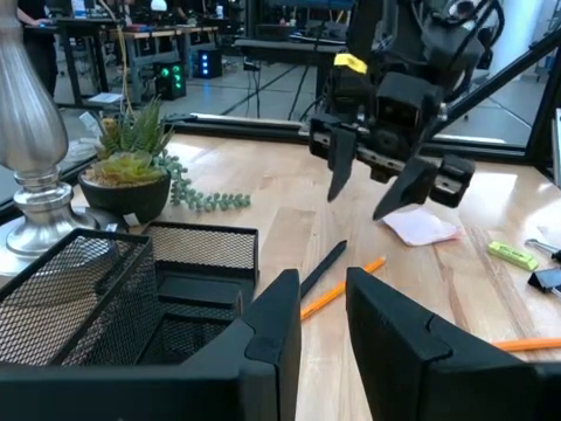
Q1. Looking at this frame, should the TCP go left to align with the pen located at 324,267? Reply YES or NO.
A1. NO

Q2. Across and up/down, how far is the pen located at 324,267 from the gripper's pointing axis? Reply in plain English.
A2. Go 29 millimeters right and 124 millimeters down.

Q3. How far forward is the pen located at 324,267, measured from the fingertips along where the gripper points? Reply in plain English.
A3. Close to 243 millimeters.

